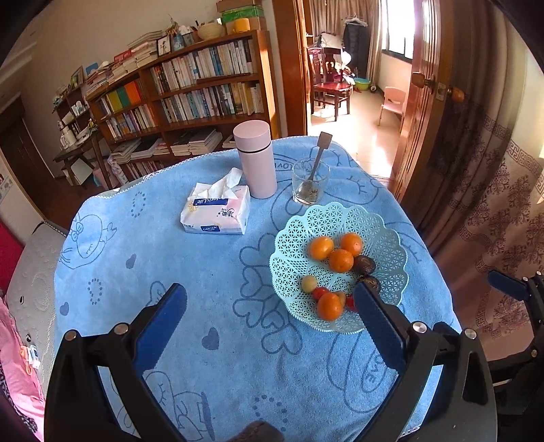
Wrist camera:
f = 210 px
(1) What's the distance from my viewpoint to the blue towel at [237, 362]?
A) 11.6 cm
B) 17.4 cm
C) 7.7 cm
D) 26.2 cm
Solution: D
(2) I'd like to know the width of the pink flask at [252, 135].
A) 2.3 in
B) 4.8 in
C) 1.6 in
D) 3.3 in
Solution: A
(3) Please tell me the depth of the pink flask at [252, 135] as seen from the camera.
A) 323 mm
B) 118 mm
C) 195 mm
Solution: A
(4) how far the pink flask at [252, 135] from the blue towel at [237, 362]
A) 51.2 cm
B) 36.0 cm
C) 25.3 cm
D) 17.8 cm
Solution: B
